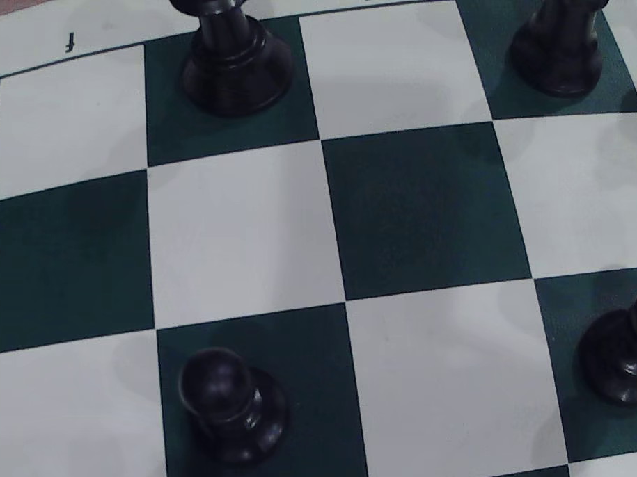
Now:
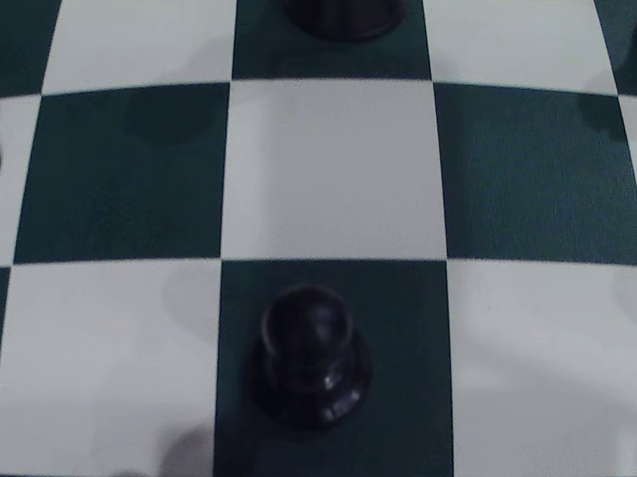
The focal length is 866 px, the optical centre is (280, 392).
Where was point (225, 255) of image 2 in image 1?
[159, 325]
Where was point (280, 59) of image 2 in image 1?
[188, 141]
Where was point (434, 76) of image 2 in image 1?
[322, 135]
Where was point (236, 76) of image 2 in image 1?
[151, 163]
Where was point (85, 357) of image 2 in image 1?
[56, 427]
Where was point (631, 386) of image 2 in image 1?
[524, 389]
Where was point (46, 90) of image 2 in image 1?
out of view
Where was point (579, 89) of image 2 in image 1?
[455, 121]
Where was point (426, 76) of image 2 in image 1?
[315, 136]
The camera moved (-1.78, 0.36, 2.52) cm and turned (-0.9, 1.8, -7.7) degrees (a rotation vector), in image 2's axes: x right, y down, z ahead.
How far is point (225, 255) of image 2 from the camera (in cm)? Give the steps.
In image 1: (159, 325)
Lens distortion: small
With the camera's turn undone = (159, 325) rotated by (0.9, -1.8, 7.7) degrees = (142, 293)
Disparity in x = 142 − 225 = -83 px
Pixels from centre = 142 − 280 = -138 px
Depth = (focal length × move right − pixels from centre × move ahead) ÷ disparity = (866 × (-1.78) − (-138) × 2.52) ÷ (-83) = (-1541.48 − (-347.76)) ÷ (-83) = -1193.72 ÷ (-83) = 14.4 cm
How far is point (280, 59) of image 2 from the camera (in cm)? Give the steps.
In image 1: (188, 141)
Lens distortion: too large to triangulate
Estimated depth ≈ 15.2 cm
